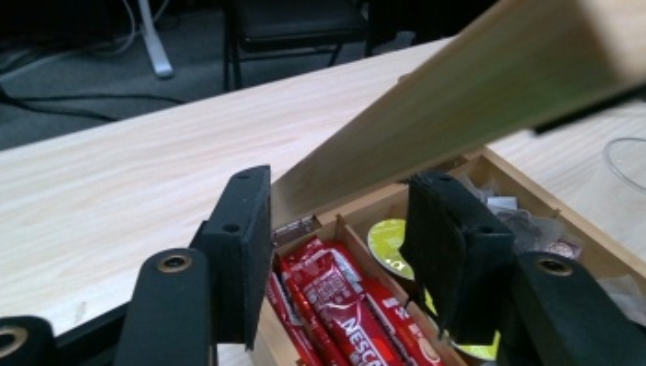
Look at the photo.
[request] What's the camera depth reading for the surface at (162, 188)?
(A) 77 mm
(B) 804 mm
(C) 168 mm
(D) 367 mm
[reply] D
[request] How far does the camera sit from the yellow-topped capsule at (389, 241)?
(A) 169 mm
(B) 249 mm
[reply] B
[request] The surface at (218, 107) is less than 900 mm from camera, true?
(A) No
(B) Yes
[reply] B
